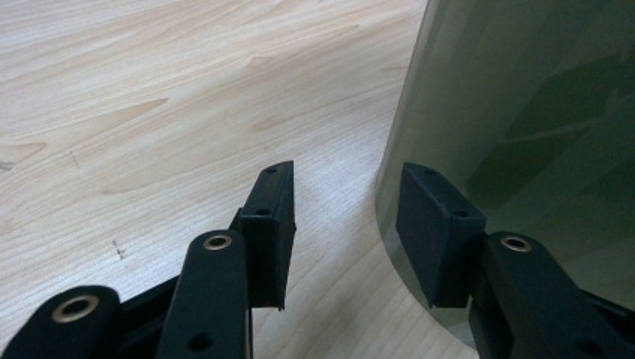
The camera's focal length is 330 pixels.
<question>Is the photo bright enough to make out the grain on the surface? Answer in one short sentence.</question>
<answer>Yes, the light is good enough to see the grain clearly.</answer>
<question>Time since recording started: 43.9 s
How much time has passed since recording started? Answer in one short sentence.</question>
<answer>43.9 s have passed since recording started.</answer>
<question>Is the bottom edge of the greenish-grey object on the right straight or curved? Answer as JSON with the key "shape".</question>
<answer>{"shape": "curved"}</answer>
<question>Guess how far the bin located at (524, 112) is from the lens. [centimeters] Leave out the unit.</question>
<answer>7.5</answer>
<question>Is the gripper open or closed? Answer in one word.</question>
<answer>Open</answer>
